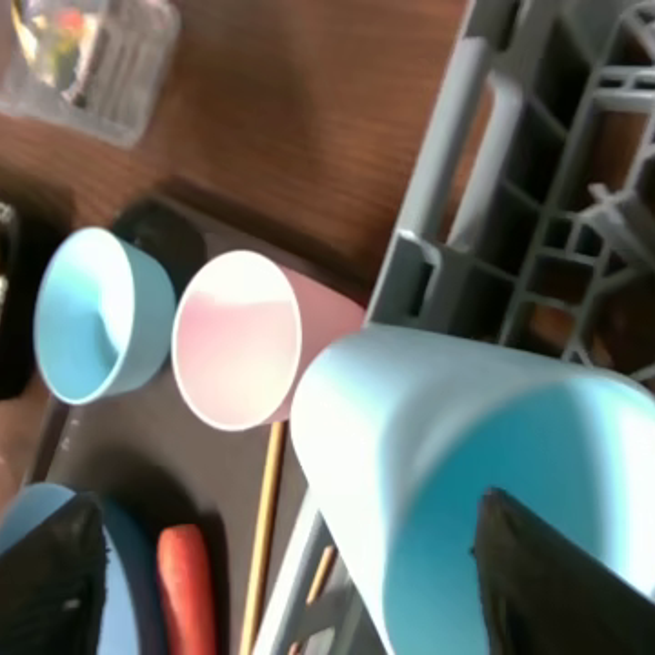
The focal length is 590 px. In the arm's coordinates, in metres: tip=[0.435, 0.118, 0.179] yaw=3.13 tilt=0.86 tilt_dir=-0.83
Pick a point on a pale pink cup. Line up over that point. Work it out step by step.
Pale pink cup: pixel (262, 317)
Spot straight below the gripper: (581, 468)
Error right in the picture ≈ -0.131 m
Error up in the picture ≈ 0.068 m
Picture right, in the arm's axes = (cos(yaw), sin(yaw)) = (cos(3.13), sin(3.13)) = (-1.000, 0.012)
Picture up, in the arm's axes = (-sin(yaw), cos(yaw)) = (-0.012, -1.000)
Move = error right * picture right + error up * picture up = -0.131 * (-1.000, 0.012) + 0.068 * (-0.012, -1.000) = (0.130, -0.070) m
New position = tip + move = (0.435, 0.118) + (0.130, -0.070) = (0.565, 0.048) m
Distance to move = sqrt(0.130^2 + (-0.070)^2) = 0.148 m
Lined up to begin with (within 0.02 m)? 0.148 >= 0.02, so no
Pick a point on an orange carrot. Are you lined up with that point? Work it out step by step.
Orange carrot: pixel (182, 561)
Spot straight below the gripper: (581, 468)
Error right in the picture ≈ -0.215 m
Error up in the picture ≈ -0.064 m
Picture right, in the arm's axes = (cos(yaw), sin(yaw)) = (cos(3.13), sin(3.13)) = (-1.000, 0.012)
Picture up, in the arm's axes = (-sin(yaw), cos(yaw)) = (-0.012, -1.000)
Move = error right * picture right + error up * picture up = -0.215 * (-1.000, 0.012) + (-0.064) * (-0.012, -1.000) = (0.216, 0.061) m
New position = tip + move = (0.435, 0.118) + (0.216, 0.061) = (0.651, 0.179) m
Distance to move = sqrt(0.216^2 + 0.061^2) = 0.224 m
Lined up (within 0.02 m)? 0.224 >= 0.02, so no
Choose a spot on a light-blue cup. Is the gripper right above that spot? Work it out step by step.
Light-blue cup: pixel (106, 306)
Spot straight below the gripper: (581, 468)
Error right in the picture ≈ -0.327 m
Error up in the picture ≈ 0.101 m
Picture right, in the arm's axes = (cos(yaw), sin(yaw)) = (cos(3.13), sin(3.13)) = (-1.000, 0.012)
Picture up, in the arm's axes = (-sin(yaw), cos(yaw)) = (-0.012, -1.000)
Move = error right * picture right + error up * picture up = -0.327 * (-1.000, 0.012) + 0.101 * (-0.012, -1.000) = (0.326, -0.105) m
New position = tip + move = (0.435, 0.118) + (0.326, -0.105) = (0.761, 0.013) m
Distance to move = sqrt(0.326^2 + (-0.105)^2) = 0.342 m
Lined up (within 0.02 m)? 0.342 >= 0.02, so no
